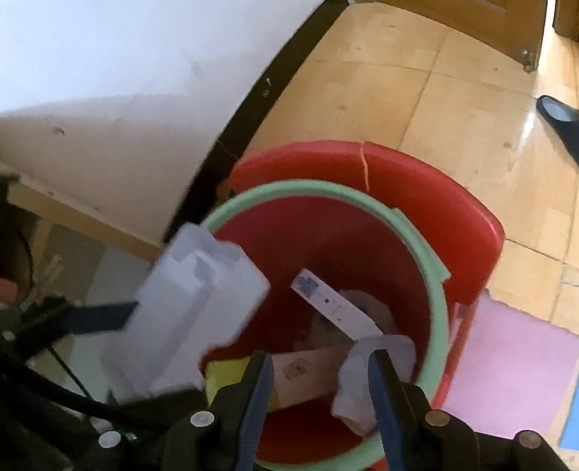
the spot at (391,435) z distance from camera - 7.1 cm
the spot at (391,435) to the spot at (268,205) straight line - 23.9 cm
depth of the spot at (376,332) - 31.2 cm
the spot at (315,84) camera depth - 101.6 cm
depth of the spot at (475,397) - 50.4 cm
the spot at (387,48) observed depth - 95.8 cm
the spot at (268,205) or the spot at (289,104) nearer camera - The spot at (268,205)
